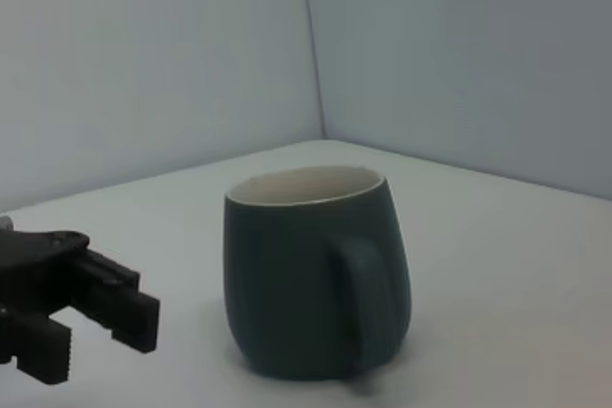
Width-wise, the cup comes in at 9.0 cm.
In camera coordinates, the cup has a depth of 48.1 cm.
